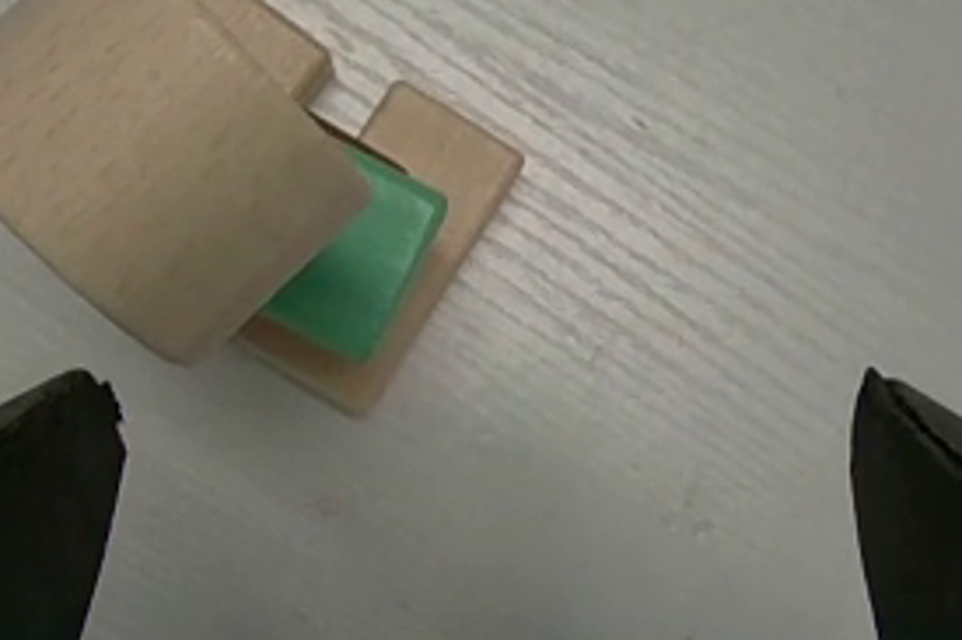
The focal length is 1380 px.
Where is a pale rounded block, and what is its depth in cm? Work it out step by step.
Position in the image: (106, 117)
Endpoints: (5, 14), (274, 289)
Size in the image = √((274 − 5)² + (289 − 14)²) = 385 px
Real size ≈ 4.0 cm
Distance = focal length × real size / size in the image = 1380 × 4.0 / 385 = 14.3 cm
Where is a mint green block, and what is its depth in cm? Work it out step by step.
Position in the image: (341, 306)
Endpoints: (315, 340), (406, 175)
Size in the image = √((406 − 315)² + (340 − 175)²) = 188 px
Real size ≈ 3.0 cm
Distance = focal length × real size / size in the image = 1380 × 3.0 / 188 = 22.0 cm
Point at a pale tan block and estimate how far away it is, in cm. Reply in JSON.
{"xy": [435, 141], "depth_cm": 26.6}
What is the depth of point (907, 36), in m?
0.289
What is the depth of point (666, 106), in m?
0.284
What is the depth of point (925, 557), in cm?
12.1
